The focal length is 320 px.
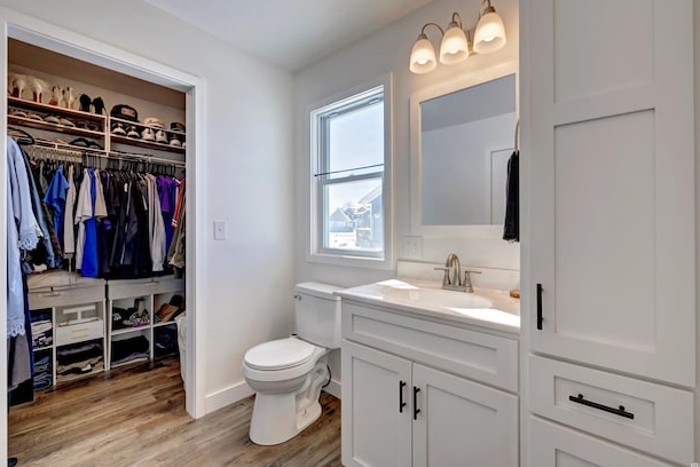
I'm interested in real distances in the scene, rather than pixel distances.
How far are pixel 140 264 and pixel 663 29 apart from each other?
326 centimetres

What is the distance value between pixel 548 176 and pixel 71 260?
10.5ft

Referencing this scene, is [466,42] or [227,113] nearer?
[466,42]

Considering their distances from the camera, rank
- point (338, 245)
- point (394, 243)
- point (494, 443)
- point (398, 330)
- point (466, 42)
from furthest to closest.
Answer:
point (338, 245) > point (394, 243) > point (466, 42) > point (398, 330) > point (494, 443)

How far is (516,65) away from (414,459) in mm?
1705

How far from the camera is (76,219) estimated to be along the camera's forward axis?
2.42 meters

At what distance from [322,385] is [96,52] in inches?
88.4

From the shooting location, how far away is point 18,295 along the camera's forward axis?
58.7 inches

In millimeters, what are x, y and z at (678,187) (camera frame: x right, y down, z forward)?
(729, -103, 697)

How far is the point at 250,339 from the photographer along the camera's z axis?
90.7 inches

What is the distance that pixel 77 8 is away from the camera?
60.9 inches

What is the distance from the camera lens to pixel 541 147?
882mm

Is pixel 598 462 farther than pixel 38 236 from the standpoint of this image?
No

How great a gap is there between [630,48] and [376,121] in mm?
1469

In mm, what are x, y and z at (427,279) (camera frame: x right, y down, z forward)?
(429, 255, 1744)

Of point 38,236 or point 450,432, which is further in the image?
point 38,236

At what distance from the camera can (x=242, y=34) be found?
6.71 ft

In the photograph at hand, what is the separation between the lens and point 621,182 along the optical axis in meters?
0.77

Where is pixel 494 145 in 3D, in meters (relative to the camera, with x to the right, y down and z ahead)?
(0.70, -0.43, 1.53)

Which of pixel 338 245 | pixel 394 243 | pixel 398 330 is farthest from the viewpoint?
pixel 338 245

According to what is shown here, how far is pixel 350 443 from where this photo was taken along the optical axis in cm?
145

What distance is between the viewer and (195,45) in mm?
1984

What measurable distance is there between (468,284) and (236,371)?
66.5 inches
